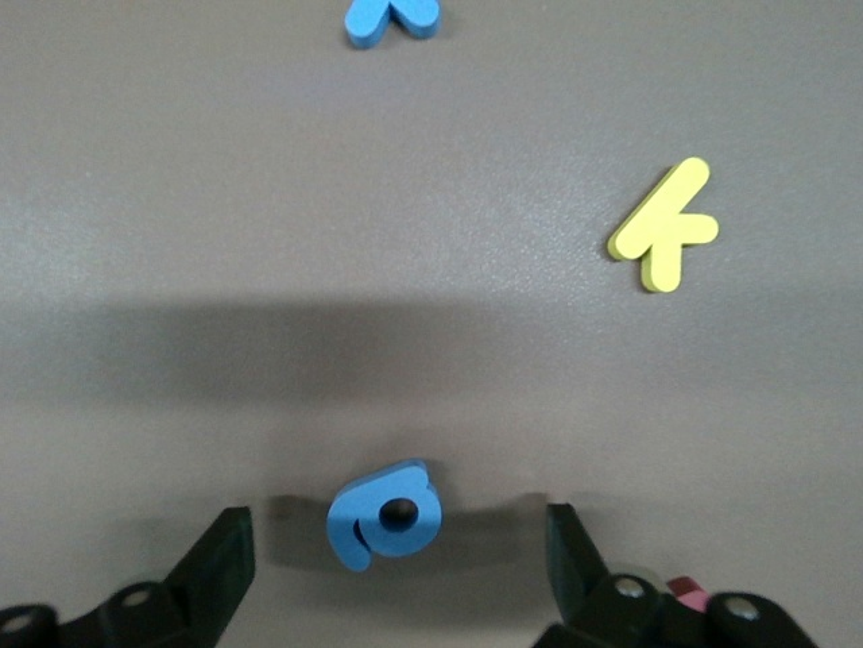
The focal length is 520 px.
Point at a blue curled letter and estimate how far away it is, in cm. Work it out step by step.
Position in the image: (358, 532)
Opposite edges: (330, 538), (437, 495)
Apparent size = sqrt((437 - 330)**2 + (538 - 495)**2) = 115 px
Actual size ~ 3.2 cm
Depth = focal length * actual size / apparent size = 520 * 3.2 / 115 = 14.5 cm
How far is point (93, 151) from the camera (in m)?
0.145
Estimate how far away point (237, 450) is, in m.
0.150
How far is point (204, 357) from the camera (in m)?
0.149
